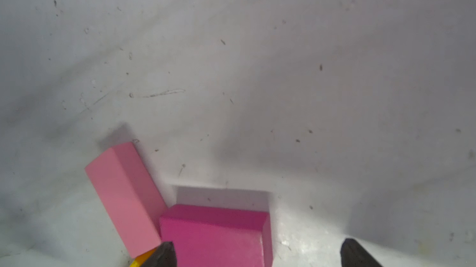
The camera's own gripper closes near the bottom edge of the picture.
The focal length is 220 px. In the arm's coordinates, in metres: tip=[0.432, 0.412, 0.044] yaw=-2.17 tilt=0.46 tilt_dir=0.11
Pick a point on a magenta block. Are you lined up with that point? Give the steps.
Magenta block: pixel (216, 241)
Where the gripper would land: (262, 242)
Gap right in the picture ≈ -0.025 m
Gap up in the picture ≈ -0.005 m
Picture right, in the arm's axes = (cos(yaw), sin(yaw)) = (cos(-2.17), sin(-2.17)) = (-0.564, -0.826)
Picture up, in the arm's axes = (-sin(yaw), cos(yaw)) = (0.826, -0.564)
Move = gap right × picture right + gap up × picture up = -0.025 × (-0.564, -0.826) + (-0.005) × (0.826, -0.564) = (0.010, 0.023) m
Target = tip + move = (0.432, 0.412) + (0.010, 0.023) = (0.442, 0.435) m
Length of the move = √(0.010² + 0.023²) = 0.025 m
Lined up (within 0.02 m)? 0.025 ≥ 0.02, so no
